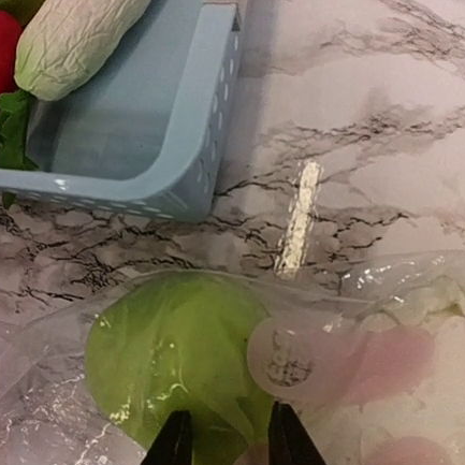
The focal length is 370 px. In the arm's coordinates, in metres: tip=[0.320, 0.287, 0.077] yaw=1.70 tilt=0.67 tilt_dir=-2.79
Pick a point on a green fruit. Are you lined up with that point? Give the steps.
Green fruit: at (166, 349)
Spot straight below the gripper: (230, 421)
Offset right in the image ≈ -0.018 m
Offset up in the image ≈ 0.020 m
Image right, in the arm's axes = (cos(yaw), sin(yaw)) = (cos(1.70), sin(1.70)) = (-0.129, 0.992)
Image up, in the arm's axes = (-sin(yaw), cos(yaw)) = (-0.992, -0.129)
Move = offset right · image right + offset up · image up = -0.018 · (-0.129, 0.992) + 0.020 · (-0.992, -0.129) = (-0.018, -0.020) m
Target = tip + move = (0.320, 0.287) + (-0.018, -0.020) = (0.302, 0.267) m
Distance to move = √((-0.018)² + (-0.020)²) = 0.027 m
Lined up (within 0.02 m)? 0.027 ≥ 0.02, so no
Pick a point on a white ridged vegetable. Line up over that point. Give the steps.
White ridged vegetable: at (77, 27)
Spot straight below the gripper: (230, 421)
Offset right in the image ≈ -0.077 m
Offset up in the image ≈ 0.165 m
Image right, in the arm's axes = (cos(yaw), sin(yaw)) = (cos(1.70), sin(1.70)) = (-0.129, 0.992)
Image up, in the arm's axes = (-sin(yaw), cos(yaw)) = (-0.992, -0.129)
Move = offset right · image right + offset up · image up = -0.077 · (-0.129, 0.992) + 0.165 · (-0.992, -0.129) = (-0.154, -0.098) m
Target = tip + move = (0.320, 0.287) + (-0.154, -0.098) = (0.166, 0.189) m
Distance to move = √((-0.154)² + (-0.098)²) = 0.183 m
Lined up to begin with (within 0.02 m)? 0.183 ≥ 0.02, so no
